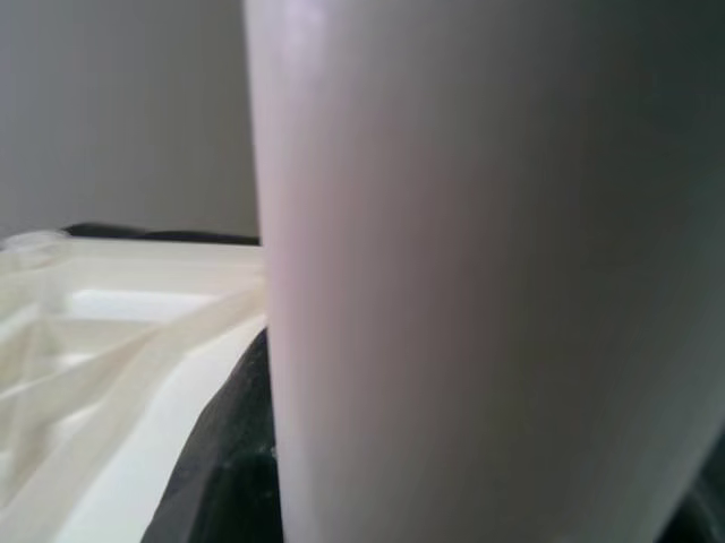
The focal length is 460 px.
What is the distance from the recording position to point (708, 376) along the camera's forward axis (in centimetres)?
6.6

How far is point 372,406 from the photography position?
66 mm

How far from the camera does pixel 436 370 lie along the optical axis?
0.200ft

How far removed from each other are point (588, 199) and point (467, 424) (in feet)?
0.11

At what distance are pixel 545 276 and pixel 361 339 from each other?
26mm

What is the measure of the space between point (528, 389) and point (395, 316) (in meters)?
0.02

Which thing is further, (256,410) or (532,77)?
(256,410)

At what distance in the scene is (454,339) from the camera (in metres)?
0.06

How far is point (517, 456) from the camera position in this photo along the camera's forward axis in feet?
0.21

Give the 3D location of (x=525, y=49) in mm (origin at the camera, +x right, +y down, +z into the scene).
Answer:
(18, -24, 50)

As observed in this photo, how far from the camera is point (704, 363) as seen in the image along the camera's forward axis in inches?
2.55

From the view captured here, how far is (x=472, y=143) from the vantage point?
0.05m

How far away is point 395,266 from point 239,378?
0.04 metres

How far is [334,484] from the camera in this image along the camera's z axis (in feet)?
0.23

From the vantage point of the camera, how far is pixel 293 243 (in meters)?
0.06

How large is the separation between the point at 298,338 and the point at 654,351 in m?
0.05

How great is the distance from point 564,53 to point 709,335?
44 millimetres

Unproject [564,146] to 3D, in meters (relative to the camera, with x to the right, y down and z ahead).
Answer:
(0.023, -0.014, 0.052)

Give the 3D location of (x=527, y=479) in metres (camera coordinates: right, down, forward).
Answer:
(0.024, 0.031, 0.066)
